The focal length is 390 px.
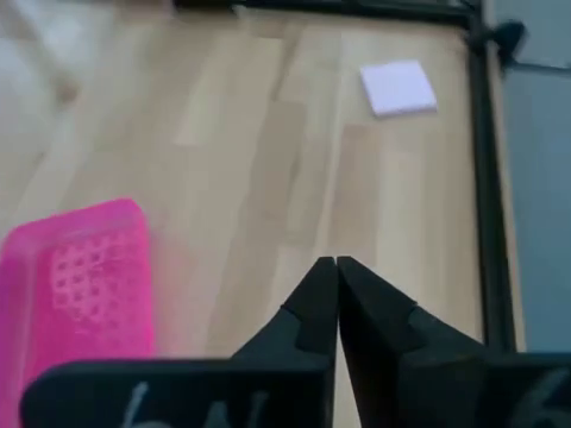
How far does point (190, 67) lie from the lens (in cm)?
50.0

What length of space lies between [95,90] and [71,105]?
3.3cm

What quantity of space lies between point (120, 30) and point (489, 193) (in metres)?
0.518

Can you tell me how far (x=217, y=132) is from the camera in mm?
449

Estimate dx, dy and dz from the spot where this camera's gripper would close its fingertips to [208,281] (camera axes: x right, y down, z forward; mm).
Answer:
(-87, 45, 260)

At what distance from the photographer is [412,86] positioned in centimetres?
46.3

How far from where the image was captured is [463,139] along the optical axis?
42.8 cm

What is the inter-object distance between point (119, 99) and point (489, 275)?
458mm

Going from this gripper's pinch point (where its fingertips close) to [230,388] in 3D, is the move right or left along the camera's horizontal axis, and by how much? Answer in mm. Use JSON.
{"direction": "left", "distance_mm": 20}

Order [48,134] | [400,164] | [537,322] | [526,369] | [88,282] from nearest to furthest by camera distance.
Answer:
[526,369], [88,282], [400,164], [48,134], [537,322]

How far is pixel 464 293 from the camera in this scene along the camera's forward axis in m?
0.350

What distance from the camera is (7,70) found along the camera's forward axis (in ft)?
1.680

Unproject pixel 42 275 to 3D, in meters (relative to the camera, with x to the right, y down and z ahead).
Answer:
(-0.232, 0.059, 0.375)

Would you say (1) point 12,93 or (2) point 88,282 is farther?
(1) point 12,93

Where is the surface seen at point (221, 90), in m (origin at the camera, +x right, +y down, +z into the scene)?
(-0.078, -0.152, 0.479)

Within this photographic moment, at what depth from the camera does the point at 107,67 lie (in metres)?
0.507

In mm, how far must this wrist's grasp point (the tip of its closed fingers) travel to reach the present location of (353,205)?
296

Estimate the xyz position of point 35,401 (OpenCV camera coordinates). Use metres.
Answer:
(-0.023, 0.017, 0.036)

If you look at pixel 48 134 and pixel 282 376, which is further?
pixel 48 134

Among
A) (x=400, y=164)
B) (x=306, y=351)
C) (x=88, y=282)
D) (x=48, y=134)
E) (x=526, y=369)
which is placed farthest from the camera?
(x=48, y=134)

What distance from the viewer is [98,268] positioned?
0.373m

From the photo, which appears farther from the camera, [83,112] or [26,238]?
[83,112]

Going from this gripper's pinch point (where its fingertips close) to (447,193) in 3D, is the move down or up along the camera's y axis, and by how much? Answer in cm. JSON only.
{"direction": "up", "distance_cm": 4.0}

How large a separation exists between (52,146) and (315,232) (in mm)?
319

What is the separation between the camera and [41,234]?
1.248 ft

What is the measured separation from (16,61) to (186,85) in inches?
9.38

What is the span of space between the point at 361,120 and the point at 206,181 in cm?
19.0
